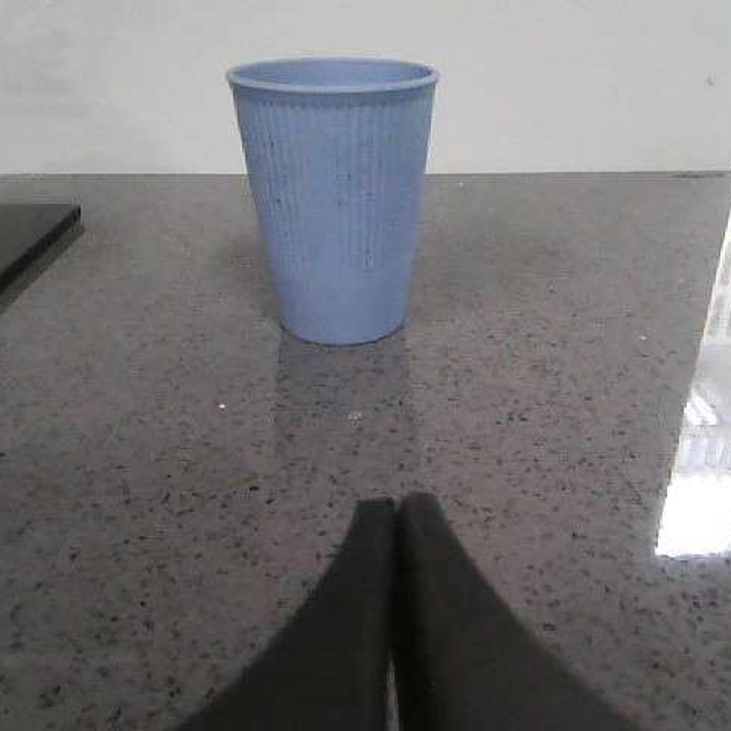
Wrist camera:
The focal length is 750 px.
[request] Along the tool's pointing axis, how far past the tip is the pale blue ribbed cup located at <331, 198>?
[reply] Roughly 7.3 inches.
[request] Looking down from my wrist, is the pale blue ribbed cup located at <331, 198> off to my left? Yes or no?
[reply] Yes.
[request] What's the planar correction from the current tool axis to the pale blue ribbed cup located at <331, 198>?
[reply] Left 1.1 inches, then up 1.0 inches.
